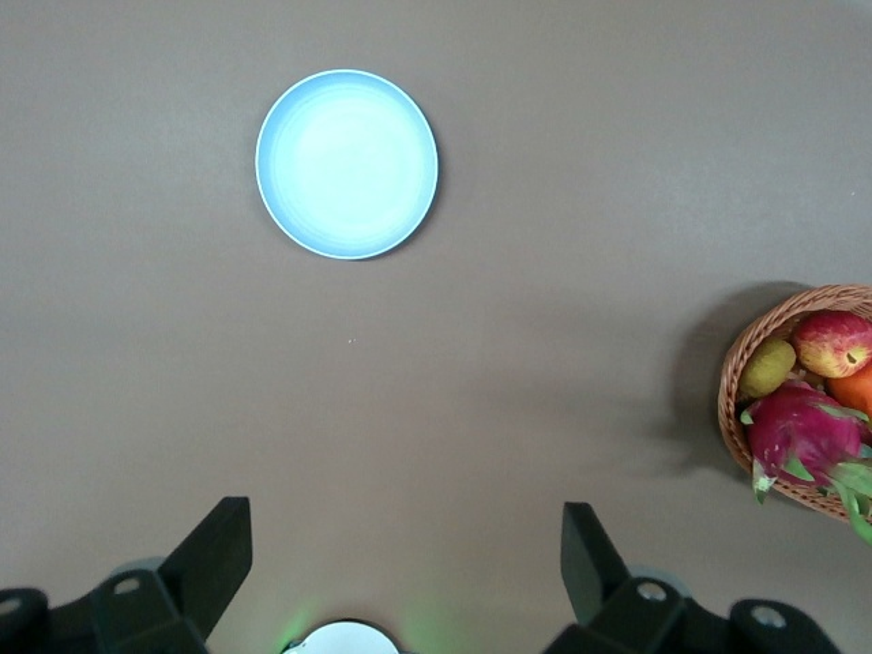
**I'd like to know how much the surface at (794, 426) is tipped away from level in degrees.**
67

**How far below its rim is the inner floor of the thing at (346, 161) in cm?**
1.4

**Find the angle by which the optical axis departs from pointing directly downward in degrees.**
11

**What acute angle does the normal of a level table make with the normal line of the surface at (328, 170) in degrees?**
2

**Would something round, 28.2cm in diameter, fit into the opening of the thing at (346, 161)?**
No.

